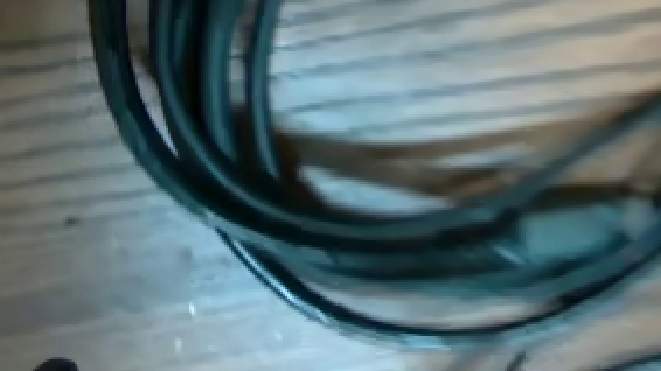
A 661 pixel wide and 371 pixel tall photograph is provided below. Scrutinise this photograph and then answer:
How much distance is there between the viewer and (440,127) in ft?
0.430

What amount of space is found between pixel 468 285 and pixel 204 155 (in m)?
0.059

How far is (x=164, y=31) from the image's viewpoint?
0.107 metres

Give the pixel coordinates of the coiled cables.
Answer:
(176, 68)

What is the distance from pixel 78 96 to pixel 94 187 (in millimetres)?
18

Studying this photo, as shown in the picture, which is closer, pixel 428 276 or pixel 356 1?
pixel 356 1

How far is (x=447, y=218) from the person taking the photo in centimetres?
13.8

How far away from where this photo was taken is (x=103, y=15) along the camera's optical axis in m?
0.105

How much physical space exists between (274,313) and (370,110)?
50 mm

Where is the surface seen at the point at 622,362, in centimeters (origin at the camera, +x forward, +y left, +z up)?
(18.3, -6.8, -4.1)

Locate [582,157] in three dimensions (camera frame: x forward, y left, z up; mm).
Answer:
(140, -46, 5)

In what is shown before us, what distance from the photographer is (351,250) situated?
0.137m

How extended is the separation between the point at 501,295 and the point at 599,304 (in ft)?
0.086

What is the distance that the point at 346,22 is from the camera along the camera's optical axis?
11.6cm

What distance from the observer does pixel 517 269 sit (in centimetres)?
14.5

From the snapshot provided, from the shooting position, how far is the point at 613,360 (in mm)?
182

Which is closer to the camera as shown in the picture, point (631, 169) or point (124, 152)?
point (124, 152)

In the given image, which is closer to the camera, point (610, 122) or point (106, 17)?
point (106, 17)
